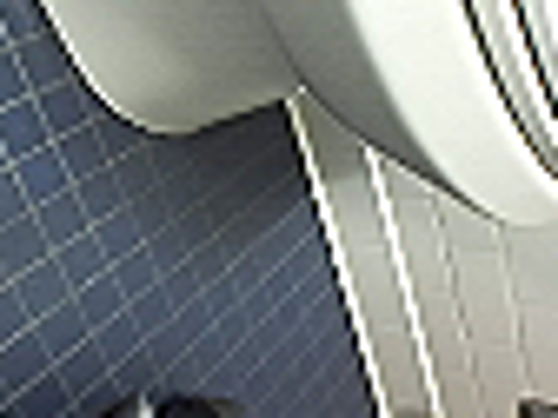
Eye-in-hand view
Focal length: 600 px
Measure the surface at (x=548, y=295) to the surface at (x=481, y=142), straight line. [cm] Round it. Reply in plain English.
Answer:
The actual distance between the surface at (x=548, y=295) and the surface at (x=481, y=142) is close to 50 centimeters.
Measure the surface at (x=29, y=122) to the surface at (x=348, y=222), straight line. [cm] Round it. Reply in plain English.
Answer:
The actual distance between the surface at (x=29, y=122) and the surface at (x=348, y=222) is close to 51 centimeters.
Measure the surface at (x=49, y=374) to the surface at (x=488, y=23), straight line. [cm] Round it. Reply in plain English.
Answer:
The actual distance between the surface at (x=49, y=374) and the surface at (x=488, y=23) is close to 52 centimeters.
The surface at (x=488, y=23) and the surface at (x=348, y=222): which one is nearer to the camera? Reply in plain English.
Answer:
Between the surface at (x=488, y=23) and the surface at (x=348, y=222), the one closer to the camera is the surface at (x=488, y=23).
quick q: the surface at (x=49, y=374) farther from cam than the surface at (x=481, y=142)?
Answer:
Yes.
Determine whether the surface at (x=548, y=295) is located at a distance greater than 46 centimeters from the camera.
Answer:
Yes.
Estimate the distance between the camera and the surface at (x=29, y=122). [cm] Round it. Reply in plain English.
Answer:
From the lens, the surface at (x=29, y=122) is about 56 centimeters away.
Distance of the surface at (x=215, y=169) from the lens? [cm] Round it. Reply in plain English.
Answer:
The distance from the camera to the surface at (x=215, y=169) comes out to 76 centimeters.
